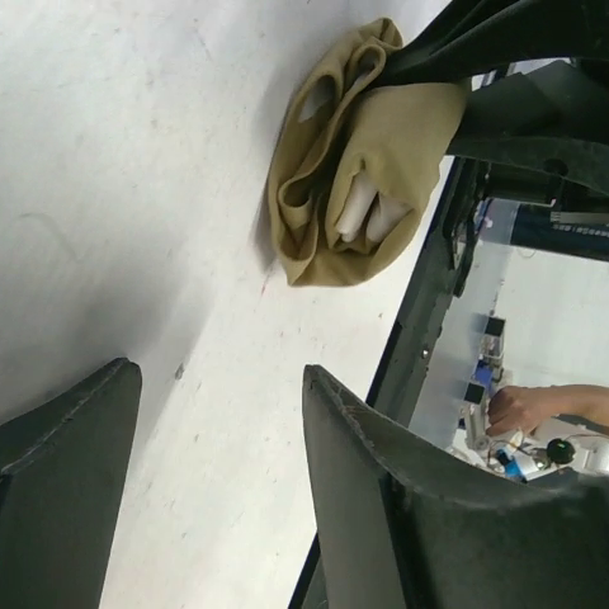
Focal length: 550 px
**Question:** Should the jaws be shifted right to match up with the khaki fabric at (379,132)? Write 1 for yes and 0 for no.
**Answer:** 1

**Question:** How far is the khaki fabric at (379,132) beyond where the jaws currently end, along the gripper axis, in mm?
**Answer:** 77

